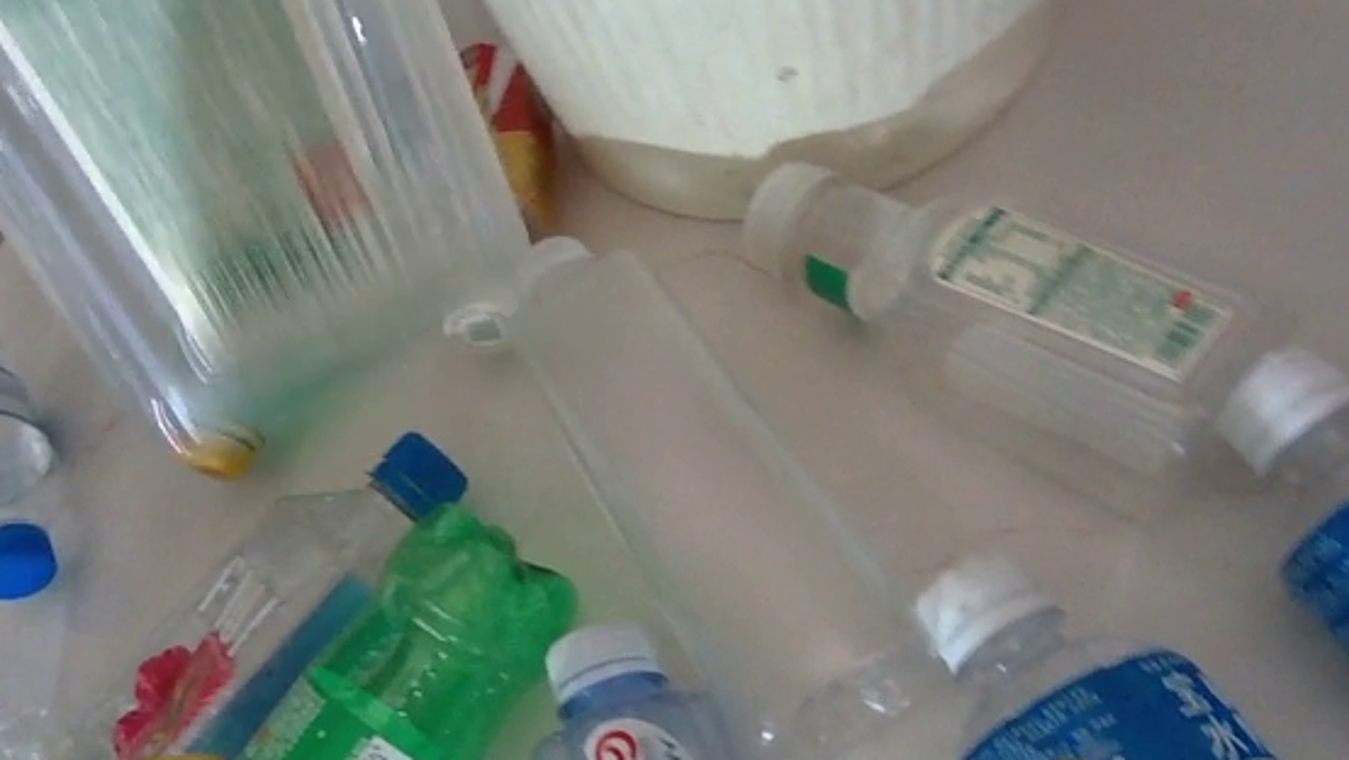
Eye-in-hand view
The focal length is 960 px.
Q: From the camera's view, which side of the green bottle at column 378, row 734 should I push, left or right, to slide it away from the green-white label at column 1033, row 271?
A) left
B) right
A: B
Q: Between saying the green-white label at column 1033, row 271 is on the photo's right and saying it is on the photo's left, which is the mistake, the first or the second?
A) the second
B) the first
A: A
